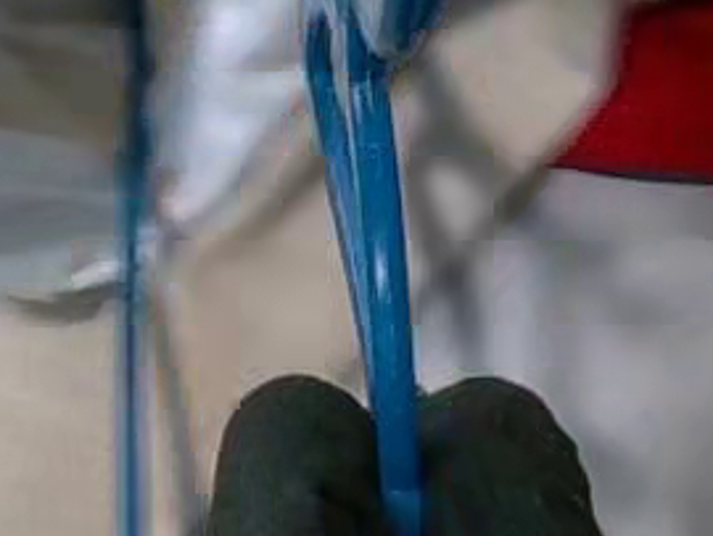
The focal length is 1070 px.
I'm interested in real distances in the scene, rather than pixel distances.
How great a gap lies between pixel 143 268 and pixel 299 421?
0.112 metres

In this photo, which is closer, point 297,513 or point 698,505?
point 297,513

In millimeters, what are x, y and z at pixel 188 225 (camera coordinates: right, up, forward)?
(-29, 7, 184)

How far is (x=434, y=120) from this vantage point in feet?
0.549

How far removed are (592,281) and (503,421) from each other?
0.254 ft

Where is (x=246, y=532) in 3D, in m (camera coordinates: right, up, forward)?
(-0.008, -0.018, 0.072)

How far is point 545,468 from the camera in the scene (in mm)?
76

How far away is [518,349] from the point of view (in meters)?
0.154

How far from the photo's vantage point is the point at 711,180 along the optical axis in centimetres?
15.2

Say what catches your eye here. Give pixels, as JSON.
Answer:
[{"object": "blue hanger", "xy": [376, 212]}]

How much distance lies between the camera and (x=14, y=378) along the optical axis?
19.9 centimetres

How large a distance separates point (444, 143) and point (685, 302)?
0.146 ft

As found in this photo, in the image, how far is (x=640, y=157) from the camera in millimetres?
158

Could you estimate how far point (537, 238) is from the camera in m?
0.164

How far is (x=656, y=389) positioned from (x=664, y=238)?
0.078 feet

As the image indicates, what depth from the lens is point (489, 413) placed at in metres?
0.082
